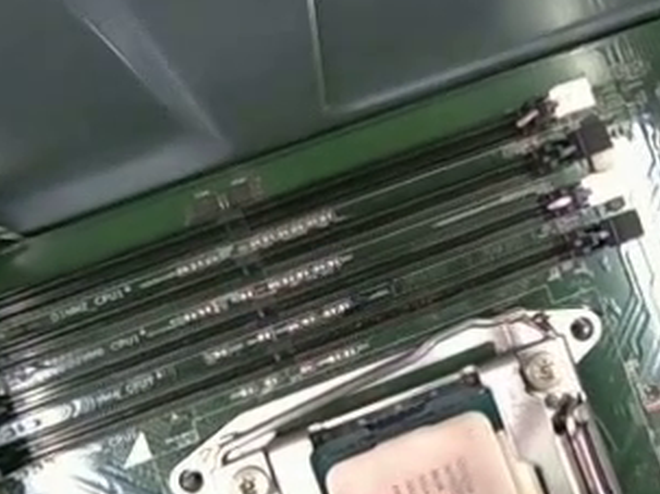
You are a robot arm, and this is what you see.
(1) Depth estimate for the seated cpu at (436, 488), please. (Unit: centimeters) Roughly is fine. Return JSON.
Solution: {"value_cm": 19}
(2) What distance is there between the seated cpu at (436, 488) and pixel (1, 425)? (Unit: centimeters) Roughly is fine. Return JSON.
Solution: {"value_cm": 9}
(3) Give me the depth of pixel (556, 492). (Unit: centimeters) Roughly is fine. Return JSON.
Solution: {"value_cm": 19}
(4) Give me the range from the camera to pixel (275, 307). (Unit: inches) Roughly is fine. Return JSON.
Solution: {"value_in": 8}
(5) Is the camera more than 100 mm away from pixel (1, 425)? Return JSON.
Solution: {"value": true}
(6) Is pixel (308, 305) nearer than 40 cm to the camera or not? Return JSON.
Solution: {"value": true}
